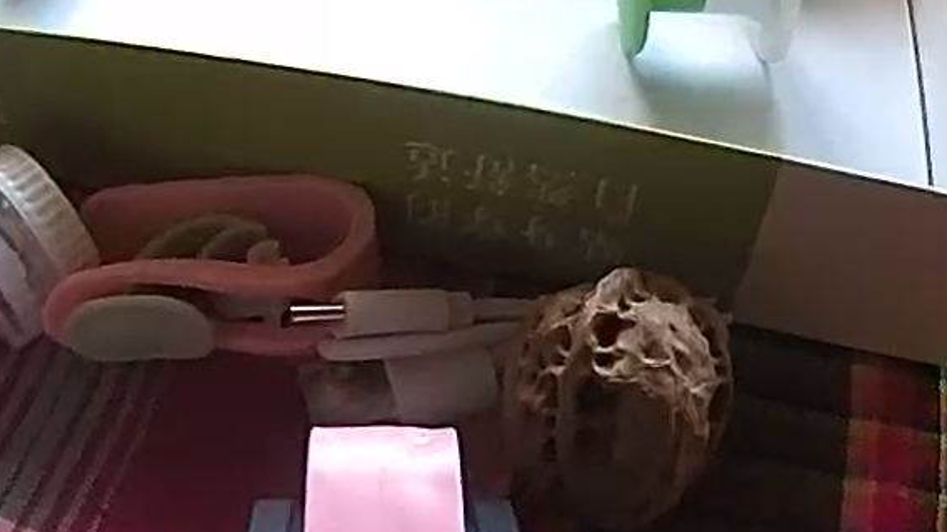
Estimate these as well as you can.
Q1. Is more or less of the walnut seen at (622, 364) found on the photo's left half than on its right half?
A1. less

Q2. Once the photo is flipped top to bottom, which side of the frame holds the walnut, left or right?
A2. right

